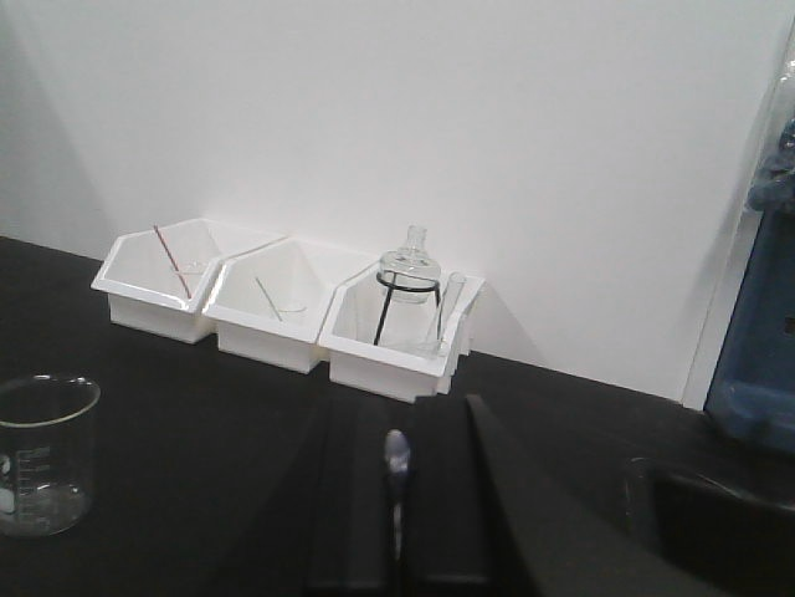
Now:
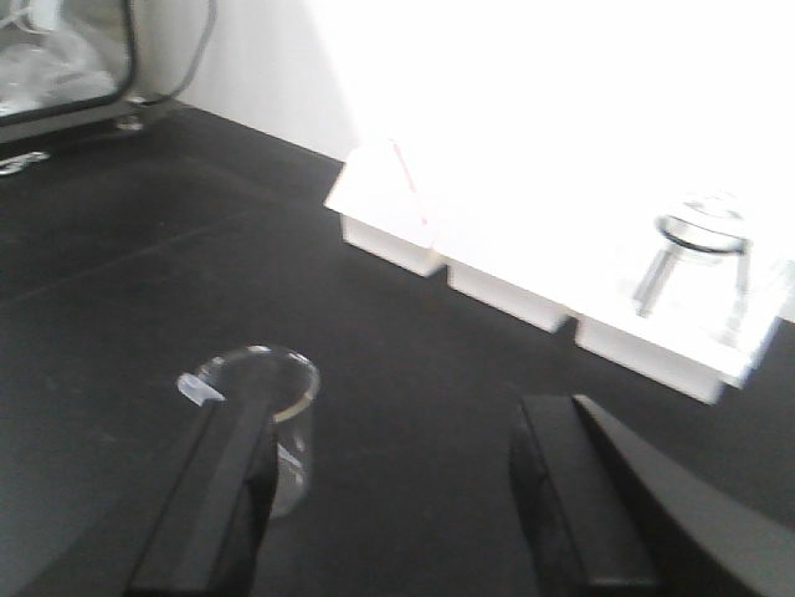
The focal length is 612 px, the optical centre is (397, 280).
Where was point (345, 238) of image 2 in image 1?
[113, 319]
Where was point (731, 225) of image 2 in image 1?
[425, 270]
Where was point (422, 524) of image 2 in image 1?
[201, 517]
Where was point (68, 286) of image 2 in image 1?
out of view
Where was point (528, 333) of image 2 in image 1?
[289, 378]
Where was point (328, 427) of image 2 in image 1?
[105, 463]
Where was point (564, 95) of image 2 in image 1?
[303, 191]
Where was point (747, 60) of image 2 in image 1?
[425, 162]
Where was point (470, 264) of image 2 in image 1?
[234, 321]
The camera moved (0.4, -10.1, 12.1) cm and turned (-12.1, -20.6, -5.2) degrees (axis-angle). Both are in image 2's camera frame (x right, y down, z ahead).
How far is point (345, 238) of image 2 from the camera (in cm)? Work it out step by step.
Same point in image 1: (113, 319)
Lens distortion: small
Corrected for the turn = (113, 319) rotated by (12.1, 20.6, 5.2) degrees = (353, 176)
Shift in y = 176 - 238 = -62 px
Pixels from centre = 176 - 280 = -104 px
Depth = (focal length * move down - pixels from centre * move ahead) / shift = (612 * (-10.1) - (-104) * 12.1) / (-62) = (-6181.2 - (-1258.4)) / (-62) = -4922.8 / (-62) = 79.4 cm
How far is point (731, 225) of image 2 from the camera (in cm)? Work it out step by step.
Same point in image 1: (425, 270)
Lens distortion: small
Corrected for the turn = (425, 270) rotated by (12.1, 20.6, 5.2) degrees = (672, 144)
Shift in y = 144 - 225 = -81 px
Pixels from centre = 144 - 280 = -136 px
Depth = (focal length * move down - pixels from centre * move ahead) / shift = (612 * (-10.1) - (-136) * 12.1) / (-81) = (-6181.2 - (-1645.6)) / (-81) = -4535.6 / (-81) = 56.0 cm
